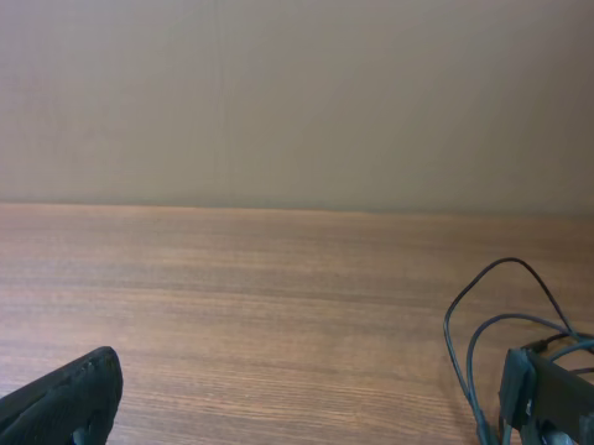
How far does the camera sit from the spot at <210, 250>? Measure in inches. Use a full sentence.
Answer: The range from the camera to the spot at <210, 250> is 21.1 in.
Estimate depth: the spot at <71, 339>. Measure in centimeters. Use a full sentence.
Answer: From the viewpoint of this photo, the spot at <71, 339> is 39.0 cm away.
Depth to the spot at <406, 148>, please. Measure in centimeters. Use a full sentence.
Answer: The spot at <406, 148> sits 58.8 cm from the camera.
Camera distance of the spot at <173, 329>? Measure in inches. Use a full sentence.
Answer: In this image, the depth of the spot at <173, 329> is roughly 15.6 in.
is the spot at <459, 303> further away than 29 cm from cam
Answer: Yes
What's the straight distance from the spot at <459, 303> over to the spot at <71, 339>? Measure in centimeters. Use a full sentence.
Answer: The direct distance between the spot at <459, 303> and the spot at <71, 339> works out to 38.4 cm.
